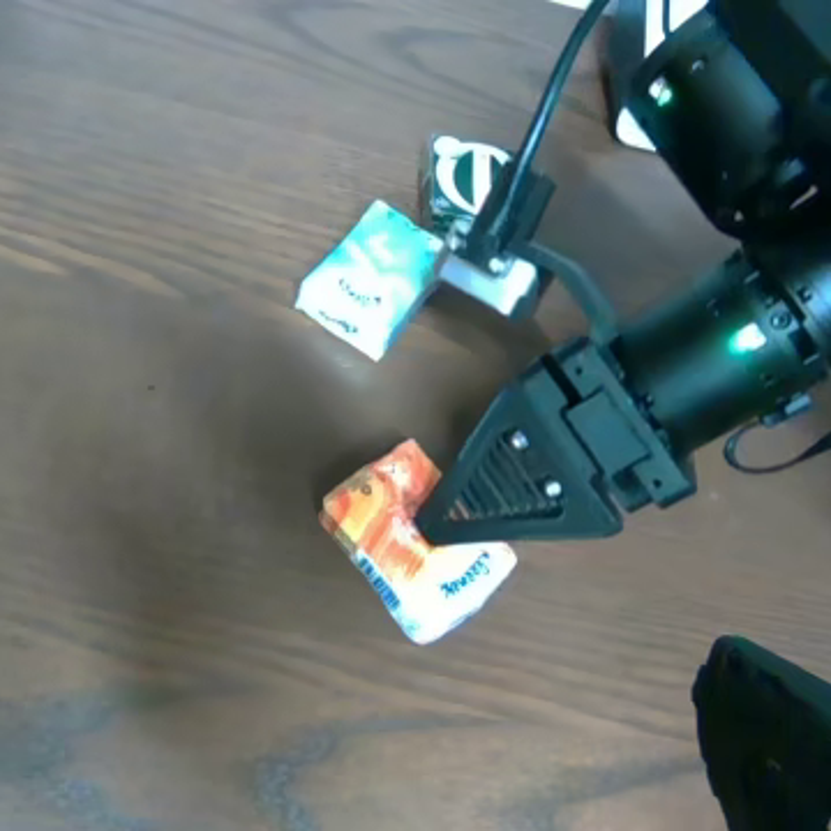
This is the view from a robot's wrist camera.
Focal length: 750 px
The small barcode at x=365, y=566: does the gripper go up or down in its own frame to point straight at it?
down
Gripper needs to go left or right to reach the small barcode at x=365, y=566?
right
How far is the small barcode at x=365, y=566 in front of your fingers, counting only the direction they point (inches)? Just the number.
7.4
